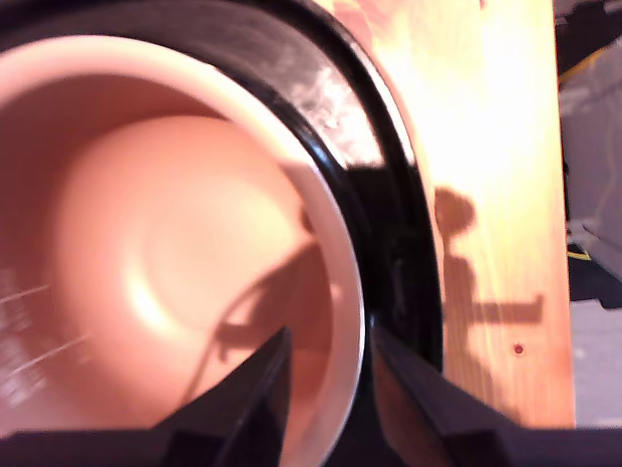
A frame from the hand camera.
Of the pair the spot at pixel (613,312) and the spot at pixel (396,379), the one farther out is the spot at pixel (613,312).
The estimated distance from the spot at pixel (213,447) to the spot at pixel (408,354) is 5.5cm.
From the look of it, the spot at pixel (414,102) is 30.4cm from the camera.
In this photo, of the spot at pixel (193,32) and the spot at pixel (398,80), the more distant one is the spot at pixel (398,80).
Out of the spot at pixel (408,354) and the spot at pixel (213,447), closest to the camera is the spot at pixel (213,447).
distance from the spot at pixel (613,312) to the spot at pixel (398,80) is roughly 101.8cm
